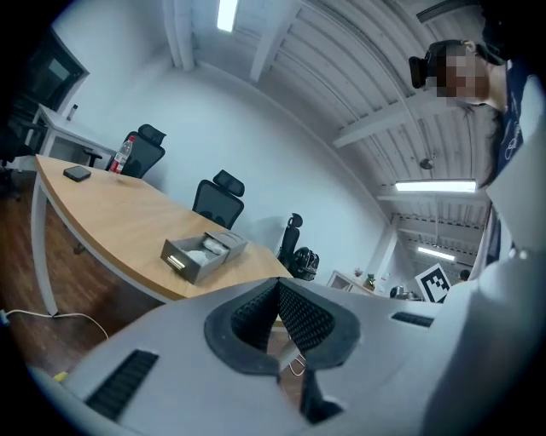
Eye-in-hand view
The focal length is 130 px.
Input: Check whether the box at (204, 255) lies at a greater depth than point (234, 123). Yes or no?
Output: no
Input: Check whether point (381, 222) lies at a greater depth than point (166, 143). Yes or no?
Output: yes
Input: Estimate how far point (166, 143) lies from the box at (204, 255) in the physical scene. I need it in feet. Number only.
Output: 6
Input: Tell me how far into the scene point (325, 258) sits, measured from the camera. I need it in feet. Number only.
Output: 8
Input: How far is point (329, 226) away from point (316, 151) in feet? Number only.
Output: 5
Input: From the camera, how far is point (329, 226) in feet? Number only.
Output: 8
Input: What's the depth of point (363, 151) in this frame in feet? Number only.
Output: 7
